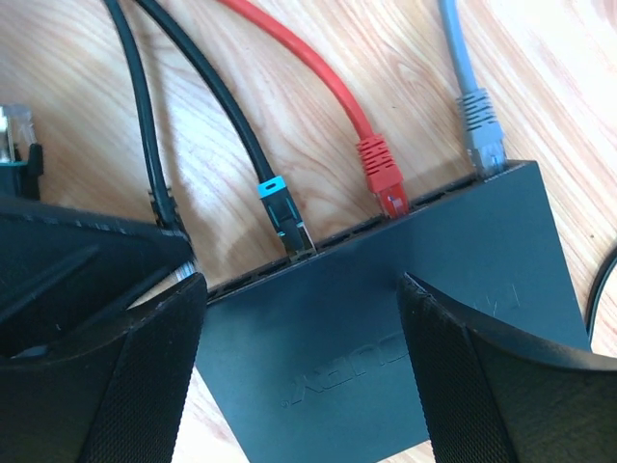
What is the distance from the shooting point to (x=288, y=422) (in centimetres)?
16.0

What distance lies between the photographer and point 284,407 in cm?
15.8

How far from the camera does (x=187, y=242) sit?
145mm

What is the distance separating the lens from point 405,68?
15.7 cm

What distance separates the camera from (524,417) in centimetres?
6.4

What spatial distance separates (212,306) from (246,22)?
0.114 metres

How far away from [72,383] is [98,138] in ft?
0.399

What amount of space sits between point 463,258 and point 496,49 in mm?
90

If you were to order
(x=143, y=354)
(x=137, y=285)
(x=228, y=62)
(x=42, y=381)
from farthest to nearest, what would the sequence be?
(x=228, y=62), (x=137, y=285), (x=143, y=354), (x=42, y=381)

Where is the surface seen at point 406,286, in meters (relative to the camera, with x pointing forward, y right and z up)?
(0.136, 0.037, -0.021)

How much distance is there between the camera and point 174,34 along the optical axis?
0.475ft

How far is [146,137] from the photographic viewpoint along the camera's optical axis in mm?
148

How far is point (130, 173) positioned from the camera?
158mm

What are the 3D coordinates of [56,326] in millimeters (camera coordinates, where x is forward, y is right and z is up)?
(114, -77, -30)

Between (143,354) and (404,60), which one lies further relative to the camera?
(404,60)

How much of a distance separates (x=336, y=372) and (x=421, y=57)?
0.452ft

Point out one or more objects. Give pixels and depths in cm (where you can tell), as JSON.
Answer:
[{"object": "grey cable", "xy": [460, 49]}, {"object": "black switch", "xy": [386, 319], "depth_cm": 15.3}, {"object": "red cable", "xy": [308, 60]}]
